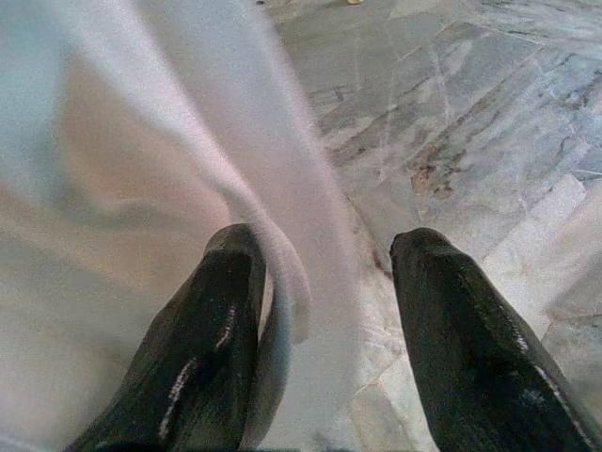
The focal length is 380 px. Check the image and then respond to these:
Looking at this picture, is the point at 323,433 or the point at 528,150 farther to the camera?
the point at 528,150

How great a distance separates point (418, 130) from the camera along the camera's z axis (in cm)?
105.0

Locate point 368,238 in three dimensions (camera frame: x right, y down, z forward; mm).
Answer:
(157, 36, 897)

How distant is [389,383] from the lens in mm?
733

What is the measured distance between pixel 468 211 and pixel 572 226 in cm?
21.9

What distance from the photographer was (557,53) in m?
1.134

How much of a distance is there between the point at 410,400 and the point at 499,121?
29.93 inches

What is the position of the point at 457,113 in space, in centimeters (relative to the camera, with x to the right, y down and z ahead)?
(43.8, -30.9, 106.2)

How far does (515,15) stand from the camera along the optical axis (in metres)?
1.258

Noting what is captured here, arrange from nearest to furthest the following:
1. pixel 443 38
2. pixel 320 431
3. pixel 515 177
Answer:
pixel 320 431
pixel 515 177
pixel 443 38

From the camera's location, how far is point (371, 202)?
0.949 metres

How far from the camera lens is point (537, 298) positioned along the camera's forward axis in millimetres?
778

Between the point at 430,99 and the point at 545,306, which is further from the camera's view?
the point at 430,99

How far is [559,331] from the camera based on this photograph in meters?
0.742

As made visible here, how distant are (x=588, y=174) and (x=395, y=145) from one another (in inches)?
18.11

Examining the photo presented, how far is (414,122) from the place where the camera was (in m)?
1.067

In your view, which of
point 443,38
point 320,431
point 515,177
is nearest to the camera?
point 320,431

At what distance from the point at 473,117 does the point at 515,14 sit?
517mm

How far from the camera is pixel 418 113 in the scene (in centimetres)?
108.4

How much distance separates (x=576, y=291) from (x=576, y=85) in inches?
24.77

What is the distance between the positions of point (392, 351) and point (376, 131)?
603 millimetres

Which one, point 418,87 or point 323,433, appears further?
point 418,87

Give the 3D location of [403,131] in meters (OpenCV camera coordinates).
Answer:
(0.283, -0.257, 1.056)
